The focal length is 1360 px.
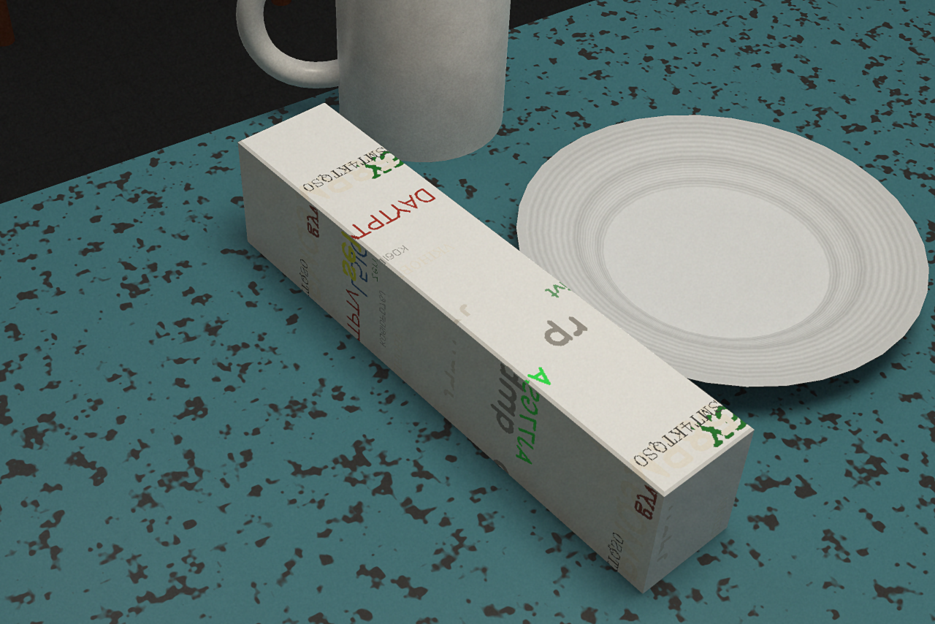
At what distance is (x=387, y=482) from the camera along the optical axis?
40.8 cm

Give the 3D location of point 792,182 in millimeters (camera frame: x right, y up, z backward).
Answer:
(120, 48, -504)

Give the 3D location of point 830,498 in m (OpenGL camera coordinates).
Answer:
(0.109, -0.056, -0.410)

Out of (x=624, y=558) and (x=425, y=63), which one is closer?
(x=624, y=558)

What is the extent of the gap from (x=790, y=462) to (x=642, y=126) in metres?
0.16

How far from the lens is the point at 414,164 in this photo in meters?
0.52

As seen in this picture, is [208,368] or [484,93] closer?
[208,368]

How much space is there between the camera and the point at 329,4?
192.6 cm

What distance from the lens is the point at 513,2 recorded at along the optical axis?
1.95 metres

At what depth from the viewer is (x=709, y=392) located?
0.44 metres

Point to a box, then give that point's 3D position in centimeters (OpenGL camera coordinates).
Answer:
(497, 345), at (0.8, -0.9, -38.7)

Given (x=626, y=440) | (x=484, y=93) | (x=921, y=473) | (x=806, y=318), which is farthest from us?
(x=484, y=93)

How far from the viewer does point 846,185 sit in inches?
19.64

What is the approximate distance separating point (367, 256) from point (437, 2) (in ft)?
0.35

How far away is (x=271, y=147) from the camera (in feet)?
1.47

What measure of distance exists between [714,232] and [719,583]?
5.86 inches

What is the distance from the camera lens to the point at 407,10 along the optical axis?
0.47 m

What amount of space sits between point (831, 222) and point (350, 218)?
18.0 centimetres
